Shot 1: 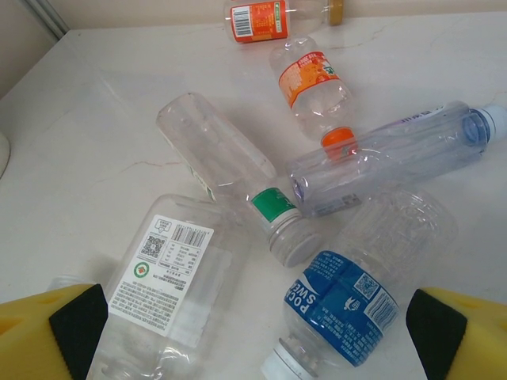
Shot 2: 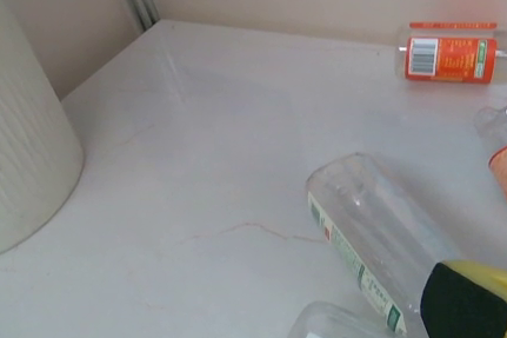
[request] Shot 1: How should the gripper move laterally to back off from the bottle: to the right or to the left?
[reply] left
